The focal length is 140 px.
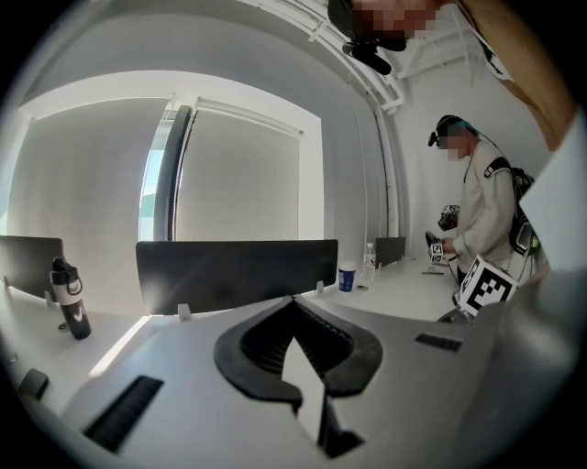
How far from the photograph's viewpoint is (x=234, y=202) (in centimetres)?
67.0

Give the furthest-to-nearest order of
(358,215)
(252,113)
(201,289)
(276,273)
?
(358,215) > (252,113) > (276,273) > (201,289)

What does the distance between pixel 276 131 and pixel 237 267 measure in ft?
2.83

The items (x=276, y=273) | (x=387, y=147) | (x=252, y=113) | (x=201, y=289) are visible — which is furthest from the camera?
(x=387, y=147)

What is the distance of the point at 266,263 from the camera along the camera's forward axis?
0.49m

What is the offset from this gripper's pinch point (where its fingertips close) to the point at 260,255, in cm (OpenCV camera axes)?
(-12.4, 2.4, 36.2)

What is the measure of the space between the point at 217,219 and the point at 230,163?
30.3 cm

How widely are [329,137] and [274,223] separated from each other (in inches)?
26.04

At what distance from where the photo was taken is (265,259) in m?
0.48

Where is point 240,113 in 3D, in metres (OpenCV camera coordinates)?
(-0.307, -0.702, 0.628)

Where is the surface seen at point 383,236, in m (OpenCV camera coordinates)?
(0.968, 0.041, 1.328)

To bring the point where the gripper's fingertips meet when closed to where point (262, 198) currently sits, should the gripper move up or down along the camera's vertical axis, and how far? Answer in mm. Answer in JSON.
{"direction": "up", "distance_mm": 250}

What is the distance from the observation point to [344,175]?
89.1cm

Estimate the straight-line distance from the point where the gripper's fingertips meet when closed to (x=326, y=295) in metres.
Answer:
0.55

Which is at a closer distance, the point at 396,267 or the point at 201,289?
the point at 201,289

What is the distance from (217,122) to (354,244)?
117.8 centimetres

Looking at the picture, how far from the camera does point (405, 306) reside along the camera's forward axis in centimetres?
43.0

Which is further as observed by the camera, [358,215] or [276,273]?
[358,215]

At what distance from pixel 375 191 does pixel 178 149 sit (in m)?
1.53

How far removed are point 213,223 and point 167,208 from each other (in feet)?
0.77

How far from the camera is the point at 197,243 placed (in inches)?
14.33

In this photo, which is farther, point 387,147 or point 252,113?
point 387,147

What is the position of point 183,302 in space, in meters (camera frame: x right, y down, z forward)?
(-0.341, 0.218, 0.338)

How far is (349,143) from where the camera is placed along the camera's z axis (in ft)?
3.12

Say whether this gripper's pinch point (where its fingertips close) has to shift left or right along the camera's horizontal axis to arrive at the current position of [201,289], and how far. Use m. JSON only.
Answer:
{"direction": "left", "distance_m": 0.297}

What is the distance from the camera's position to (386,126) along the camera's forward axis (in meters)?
1.38

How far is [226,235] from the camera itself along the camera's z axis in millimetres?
651
